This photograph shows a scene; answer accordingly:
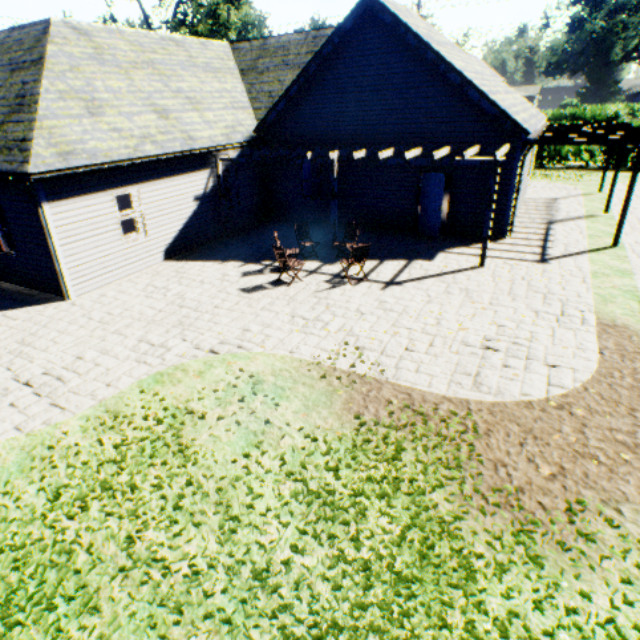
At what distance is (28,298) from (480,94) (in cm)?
1487

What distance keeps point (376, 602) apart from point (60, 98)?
1448cm

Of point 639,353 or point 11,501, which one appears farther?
point 639,353

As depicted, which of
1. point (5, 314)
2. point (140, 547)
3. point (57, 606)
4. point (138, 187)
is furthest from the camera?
point (138, 187)

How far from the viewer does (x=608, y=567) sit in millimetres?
4752

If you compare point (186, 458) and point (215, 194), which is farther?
point (215, 194)

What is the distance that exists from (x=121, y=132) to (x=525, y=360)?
1263cm

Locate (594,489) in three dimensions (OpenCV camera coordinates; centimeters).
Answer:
(343, 212, 566)

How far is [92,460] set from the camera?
6.12 metres

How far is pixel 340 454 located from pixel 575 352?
539cm

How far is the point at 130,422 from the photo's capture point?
6786 mm

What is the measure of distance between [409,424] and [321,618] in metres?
3.10

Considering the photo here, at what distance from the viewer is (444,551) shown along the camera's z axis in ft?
16.0

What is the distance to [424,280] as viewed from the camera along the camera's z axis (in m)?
12.1

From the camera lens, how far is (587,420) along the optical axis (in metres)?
6.82

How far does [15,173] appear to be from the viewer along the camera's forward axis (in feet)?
32.4

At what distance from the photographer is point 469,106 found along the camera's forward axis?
553 inches

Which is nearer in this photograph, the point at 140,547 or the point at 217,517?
the point at 140,547

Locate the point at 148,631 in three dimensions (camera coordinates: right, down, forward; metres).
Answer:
(-1.69, 3.03, 4.12)

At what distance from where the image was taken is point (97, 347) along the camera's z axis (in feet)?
29.8

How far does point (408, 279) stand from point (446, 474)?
7.13m

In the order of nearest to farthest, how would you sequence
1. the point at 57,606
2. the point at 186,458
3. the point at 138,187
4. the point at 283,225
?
the point at 57,606
the point at 186,458
the point at 138,187
the point at 283,225

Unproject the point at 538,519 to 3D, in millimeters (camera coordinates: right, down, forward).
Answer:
(2552, 2348, 5262)
